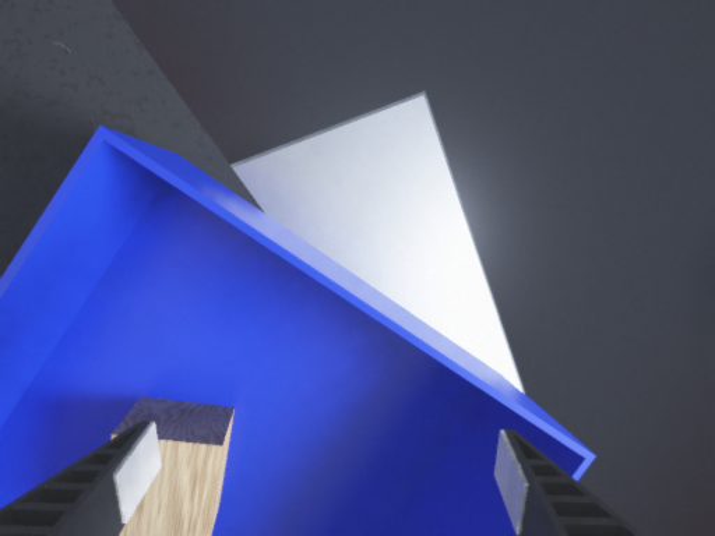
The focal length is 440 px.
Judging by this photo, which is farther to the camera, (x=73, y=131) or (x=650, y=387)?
(x=650, y=387)

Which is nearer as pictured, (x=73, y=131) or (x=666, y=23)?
(x=73, y=131)

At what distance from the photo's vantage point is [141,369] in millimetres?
230

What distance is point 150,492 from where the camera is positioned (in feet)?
0.66

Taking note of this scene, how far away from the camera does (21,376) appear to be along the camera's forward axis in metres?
0.20

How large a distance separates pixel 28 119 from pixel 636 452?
1.55m

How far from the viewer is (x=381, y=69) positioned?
3.354ft

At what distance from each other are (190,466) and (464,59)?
1073mm

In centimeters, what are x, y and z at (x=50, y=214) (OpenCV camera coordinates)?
(-9.5, -1.7, 13.8)

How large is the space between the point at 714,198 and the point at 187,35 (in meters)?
1.37

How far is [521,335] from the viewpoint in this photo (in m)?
1.17

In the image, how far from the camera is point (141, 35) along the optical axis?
0.95 metres

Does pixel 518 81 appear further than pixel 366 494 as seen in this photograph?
Yes

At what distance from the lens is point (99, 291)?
222 millimetres

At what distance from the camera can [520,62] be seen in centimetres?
106.0

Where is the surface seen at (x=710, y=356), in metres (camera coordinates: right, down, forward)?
(0.995, 0.250, 1.252)

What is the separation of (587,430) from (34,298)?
54.68 inches
